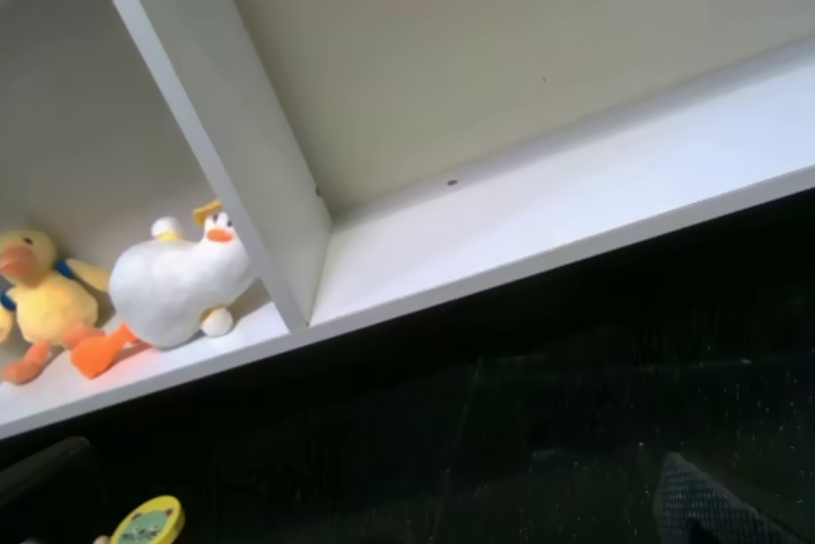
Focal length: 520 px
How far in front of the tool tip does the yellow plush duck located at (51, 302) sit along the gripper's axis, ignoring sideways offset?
Something like 31.0cm.
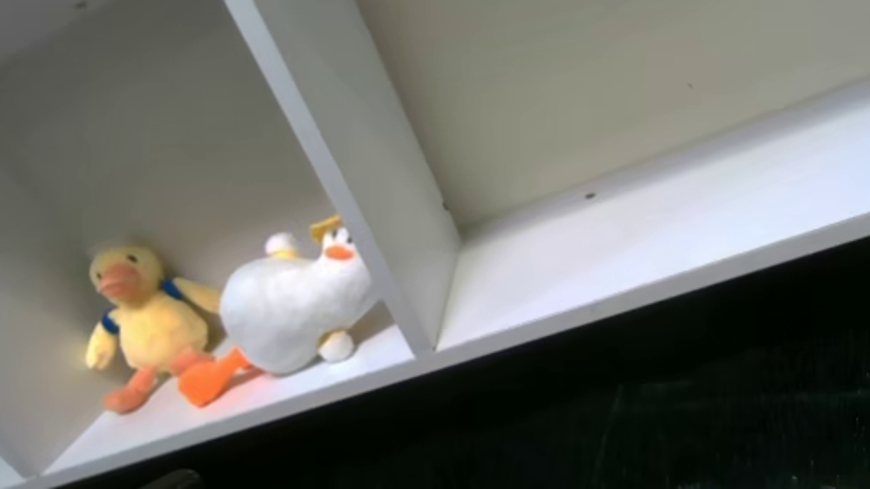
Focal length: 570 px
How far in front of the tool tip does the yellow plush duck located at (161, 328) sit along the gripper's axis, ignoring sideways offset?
Something like 30.9cm.
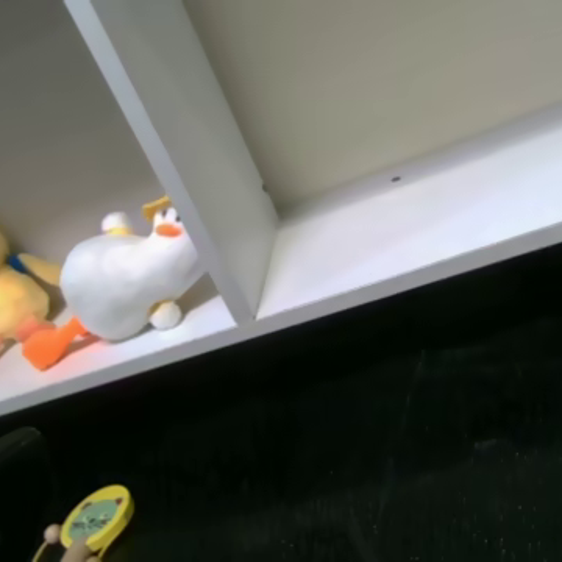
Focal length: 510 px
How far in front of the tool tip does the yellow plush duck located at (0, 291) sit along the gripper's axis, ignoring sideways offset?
Something like 31.2cm.
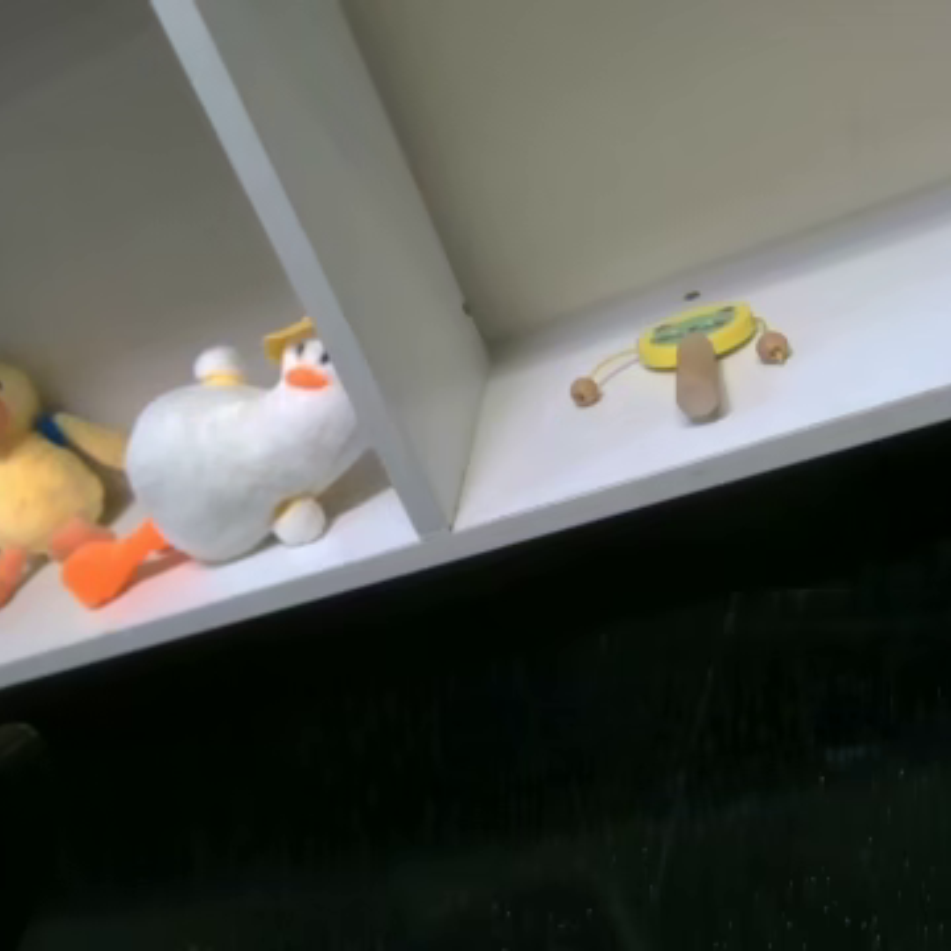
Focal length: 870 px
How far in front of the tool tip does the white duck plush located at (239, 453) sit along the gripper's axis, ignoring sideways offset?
Something like 23.8cm.
